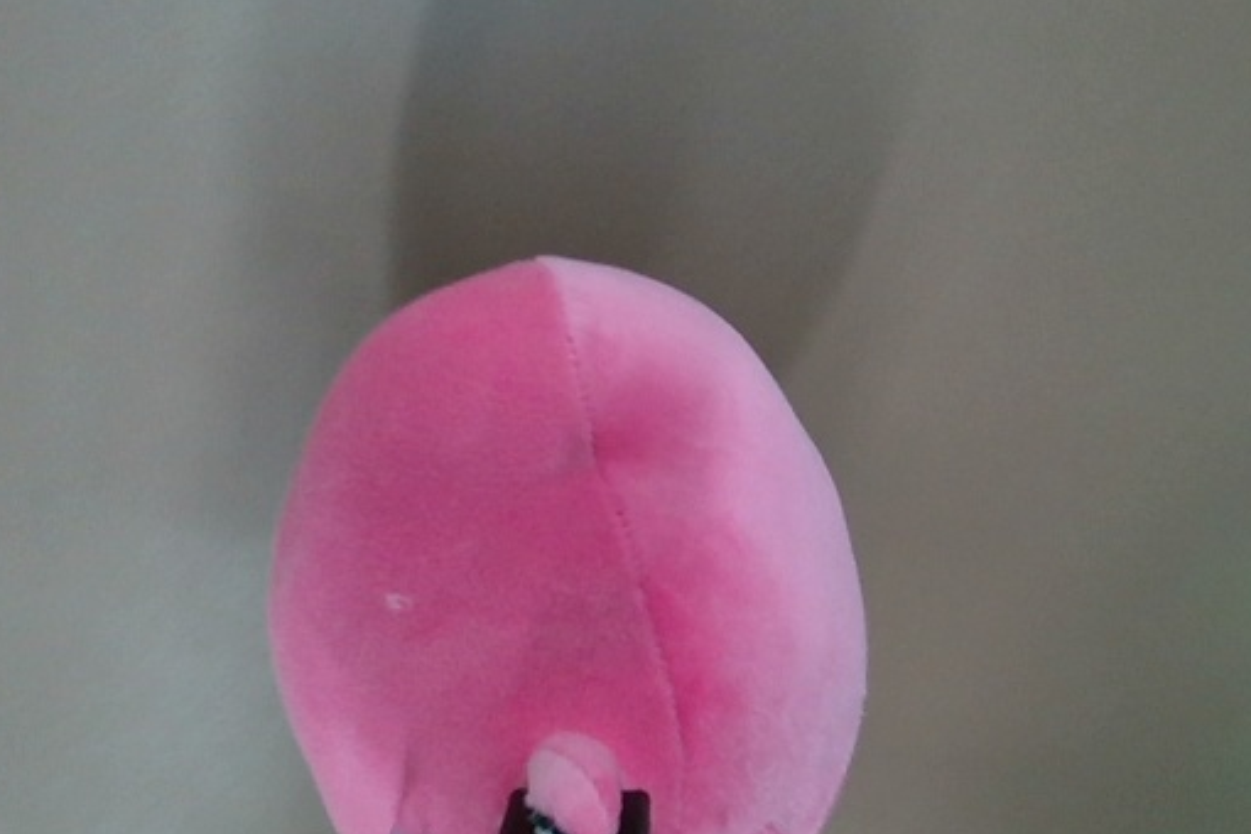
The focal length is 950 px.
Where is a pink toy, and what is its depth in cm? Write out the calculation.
Pixel: (567, 582)
Edges: (273, 582), (857, 590)
Size in pixels = sqrt((857 - 273)^2 + (590 - 582)^2) = 584 px
Actual size ≈ 11.7 cm
Distance = focal length * actual size / size in pixels = 950 * 11.7 / 584 = 19.0 cm
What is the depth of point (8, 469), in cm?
32.3
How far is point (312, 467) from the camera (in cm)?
19.4
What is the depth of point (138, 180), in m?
0.290
